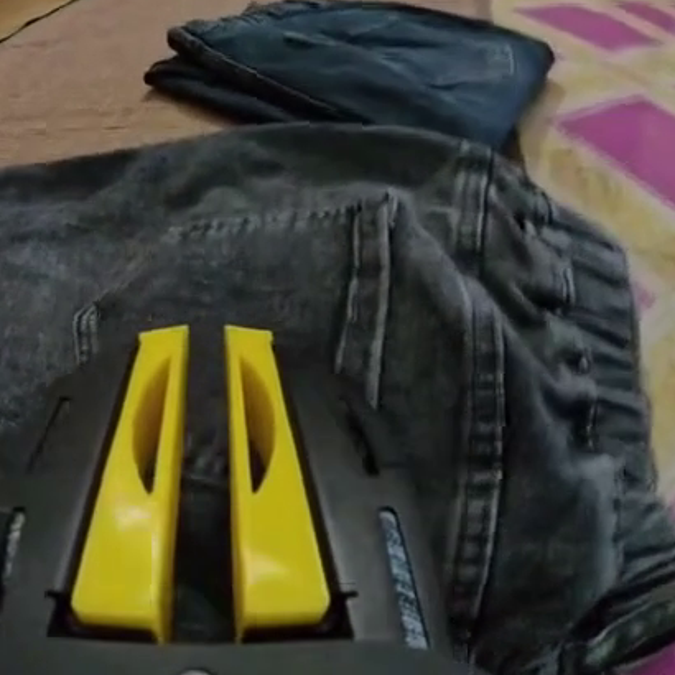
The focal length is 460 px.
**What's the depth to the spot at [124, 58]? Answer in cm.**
Roughly 56.4 cm from the viewpoint.

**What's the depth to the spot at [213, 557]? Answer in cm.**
Roughly 18.4 cm from the viewpoint.

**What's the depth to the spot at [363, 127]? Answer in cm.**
Roughly 30.8 cm from the viewpoint.

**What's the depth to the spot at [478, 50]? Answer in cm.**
Roughly 42.5 cm from the viewpoint.

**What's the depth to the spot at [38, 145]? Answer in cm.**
Roughly 42.7 cm from the viewpoint.

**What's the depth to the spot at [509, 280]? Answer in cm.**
Roughly 24.5 cm from the viewpoint.

